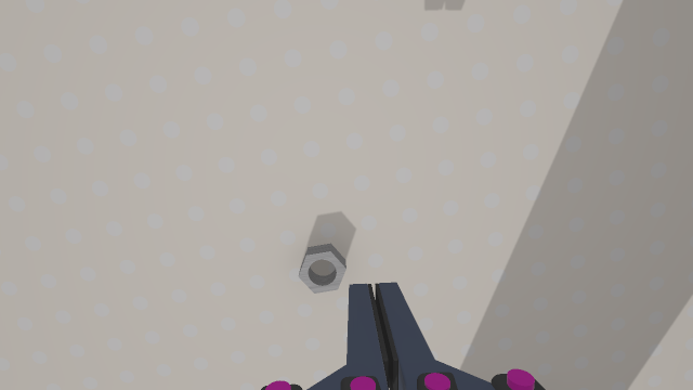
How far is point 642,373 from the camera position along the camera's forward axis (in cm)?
20.1

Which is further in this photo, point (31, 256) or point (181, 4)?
point (31, 256)

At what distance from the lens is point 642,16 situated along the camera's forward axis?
159mm

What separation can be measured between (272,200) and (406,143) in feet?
0.218

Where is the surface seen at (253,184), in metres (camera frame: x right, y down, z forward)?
(-0.042, -0.005, 0.172)

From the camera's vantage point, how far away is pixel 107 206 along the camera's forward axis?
172 mm

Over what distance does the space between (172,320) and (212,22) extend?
140 mm

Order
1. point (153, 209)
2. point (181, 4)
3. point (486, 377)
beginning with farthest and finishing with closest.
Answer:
1. point (486, 377)
2. point (153, 209)
3. point (181, 4)

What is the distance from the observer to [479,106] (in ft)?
0.544

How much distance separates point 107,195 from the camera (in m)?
0.171

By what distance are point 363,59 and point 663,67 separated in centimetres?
13.0

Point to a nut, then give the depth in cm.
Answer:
[319, 280], 17.8 cm

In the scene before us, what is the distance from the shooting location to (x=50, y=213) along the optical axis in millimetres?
173

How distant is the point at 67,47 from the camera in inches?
6.14

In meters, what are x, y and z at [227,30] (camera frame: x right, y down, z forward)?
(-0.049, -0.068, 0.156)

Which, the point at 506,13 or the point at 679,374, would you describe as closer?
the point at 506,13

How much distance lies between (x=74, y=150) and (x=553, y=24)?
0.700 ft

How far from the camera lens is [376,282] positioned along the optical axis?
18.5 centimetres
